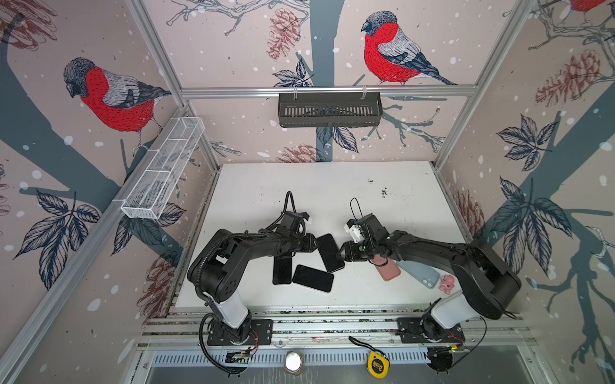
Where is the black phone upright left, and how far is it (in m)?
(282, 266), 0.880 m
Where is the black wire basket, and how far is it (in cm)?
(294, 110), 95.8 cm
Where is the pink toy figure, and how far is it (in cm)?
(446, 287), 81.3 cm
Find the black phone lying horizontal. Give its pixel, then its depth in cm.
(320, 280), 84.8 cm
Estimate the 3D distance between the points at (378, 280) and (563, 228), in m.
0.544
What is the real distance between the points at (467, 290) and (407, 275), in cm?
42.1
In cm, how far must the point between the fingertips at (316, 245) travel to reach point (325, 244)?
3.6
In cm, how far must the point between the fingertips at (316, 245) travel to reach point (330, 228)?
9.8
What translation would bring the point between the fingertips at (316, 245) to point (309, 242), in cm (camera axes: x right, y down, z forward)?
-2.7, -3.7, -10.0
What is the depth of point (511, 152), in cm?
78.1
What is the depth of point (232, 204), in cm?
108.4
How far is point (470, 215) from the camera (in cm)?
101.8
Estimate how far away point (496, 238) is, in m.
0.866
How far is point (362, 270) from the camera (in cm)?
88.5
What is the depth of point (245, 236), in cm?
56.2
